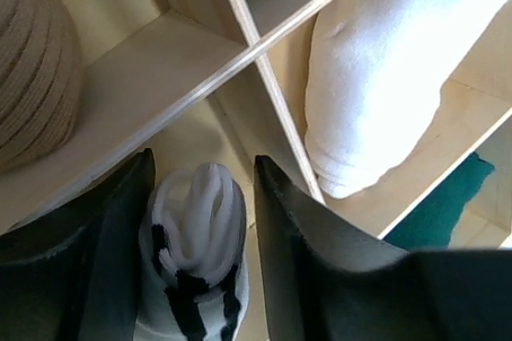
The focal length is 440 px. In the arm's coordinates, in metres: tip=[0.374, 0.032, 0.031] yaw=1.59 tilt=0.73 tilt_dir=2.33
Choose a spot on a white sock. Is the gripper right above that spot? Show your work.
White sock: pixel (195, 288)
Where the gripper would land: (202, 162)
Error right in the picture ~ -0.022 m
Error up in the picture ~ -0.014 m
Picture right, in the arm's axes = (cos(yaw), sin(yaw)) = (cos(1.59), sin(1.59)) = (-0.019, 1.000)
Picture up, in the arm's axes = (-sin(yaw), cos(yaw)) = (-1.000, -0.019)
Move = error right * picture right + error up * picture up = -0.022 * (-0.019, 1.000) + (-0.014) * (-1.000, -0.019) = (0.014, -0.022) m
New position = tip + move = (0.374, 0.032) + (0.014, -0.022) = (0.388, 0.010) m
Distance to move = sqrt(0.014**2 + (-0.022)**2) = 0.026 m
Lined up (within 0.02 m)? 0.026 >= 0.02, so no
